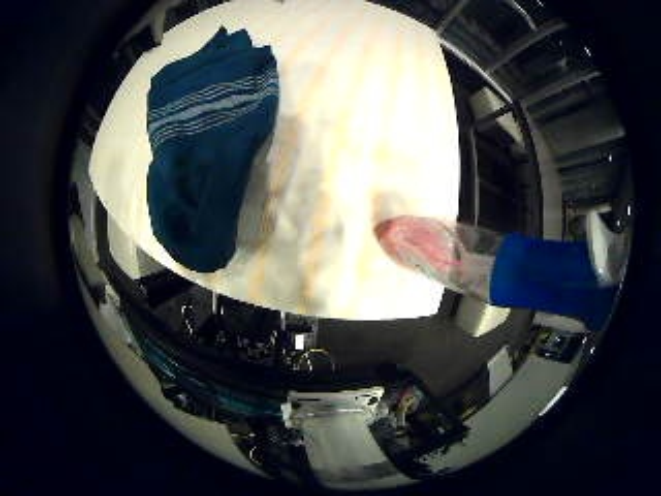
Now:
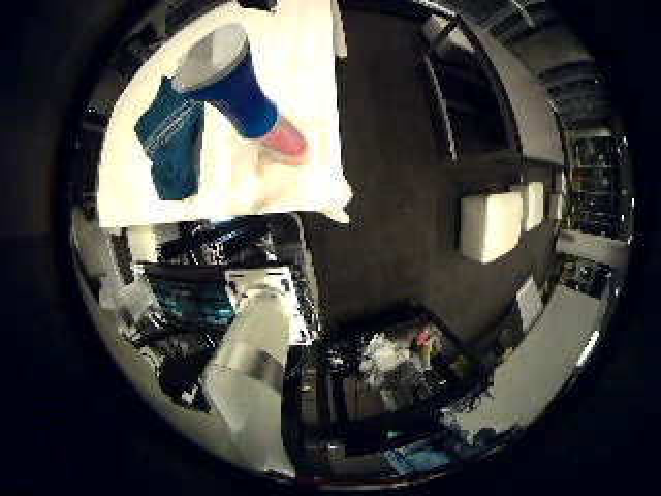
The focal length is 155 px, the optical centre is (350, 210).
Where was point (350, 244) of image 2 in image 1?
hidden
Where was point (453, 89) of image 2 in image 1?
[483, 167]
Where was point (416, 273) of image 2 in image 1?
[409, 338]
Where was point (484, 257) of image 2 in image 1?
[477, 332]
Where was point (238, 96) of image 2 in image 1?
moved
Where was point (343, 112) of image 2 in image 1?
hidden
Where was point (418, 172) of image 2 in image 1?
hidden
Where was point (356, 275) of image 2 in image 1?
[351, 333]
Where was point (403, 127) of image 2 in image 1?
hidden
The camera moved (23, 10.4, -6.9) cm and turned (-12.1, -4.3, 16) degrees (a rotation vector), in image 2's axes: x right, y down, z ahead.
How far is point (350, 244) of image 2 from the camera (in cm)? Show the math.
Same point in image 1: hidden, so can't triangulate
Estimated depth ≈ 101.5 cm
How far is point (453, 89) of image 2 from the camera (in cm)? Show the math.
Same point in image 1: (483, 167)
Lens distortion: too large to triangulate
Estimated depth ≈ 98.0 cm
